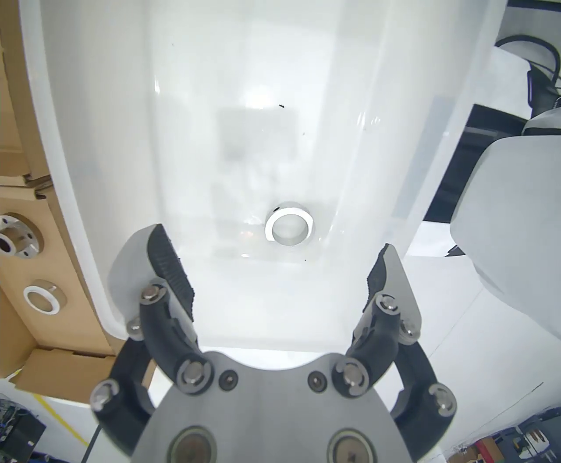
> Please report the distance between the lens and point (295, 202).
around 204 millimeters
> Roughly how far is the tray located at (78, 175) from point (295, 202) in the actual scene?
around 186 millimeters
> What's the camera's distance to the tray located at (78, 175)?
around 161 millimeters
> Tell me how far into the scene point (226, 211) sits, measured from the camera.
around 208 millimeters
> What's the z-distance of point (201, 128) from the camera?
around 173 millimeters
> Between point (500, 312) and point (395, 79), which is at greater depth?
point (500, 312)
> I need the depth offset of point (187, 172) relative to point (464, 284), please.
around -1056 millimeters
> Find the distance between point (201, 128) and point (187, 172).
around 41 millimeters
